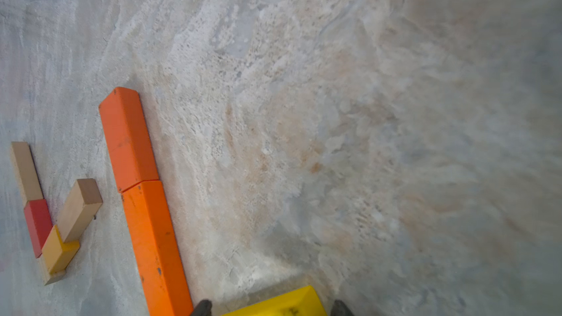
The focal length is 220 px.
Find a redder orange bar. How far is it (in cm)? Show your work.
Position in the image: (133, 163)
Endpoints: (115, 88), (138, 182)
Size in the image = √((138 − 115)² + (182 − 88)²) = 97 px
Physical size ≈ 6.0 cm
Distance = focal length × physical size / size in the image = 220 × 6.0 / 97 = 13.6 cm
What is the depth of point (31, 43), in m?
0.252
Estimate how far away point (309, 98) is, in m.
0.097
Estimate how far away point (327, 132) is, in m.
0.094
